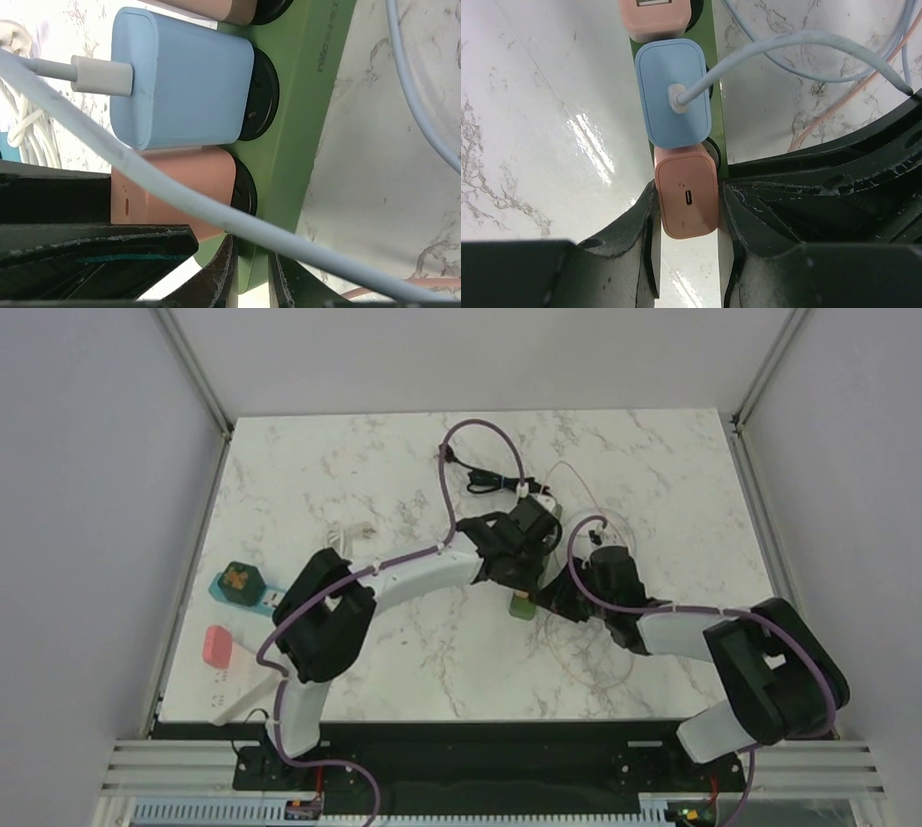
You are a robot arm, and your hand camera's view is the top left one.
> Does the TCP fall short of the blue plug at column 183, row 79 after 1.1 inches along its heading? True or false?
False
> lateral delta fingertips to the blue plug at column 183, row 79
22 millimeters left
